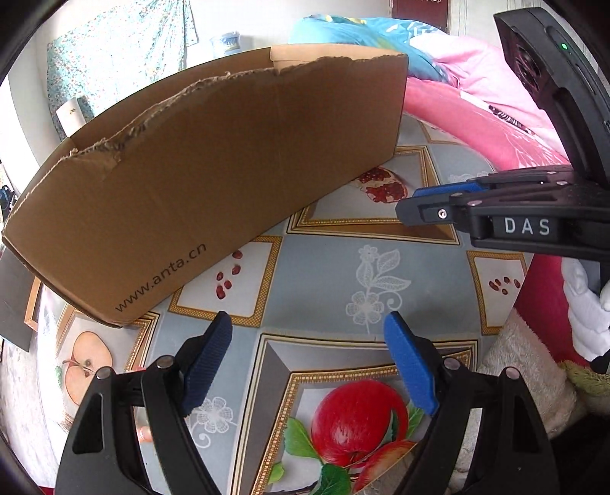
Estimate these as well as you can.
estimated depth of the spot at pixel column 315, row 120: 129 mm.
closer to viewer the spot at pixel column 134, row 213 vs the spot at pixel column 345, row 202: The spot at pixel column 134, row 213.
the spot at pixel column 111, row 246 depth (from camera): 91 mm.
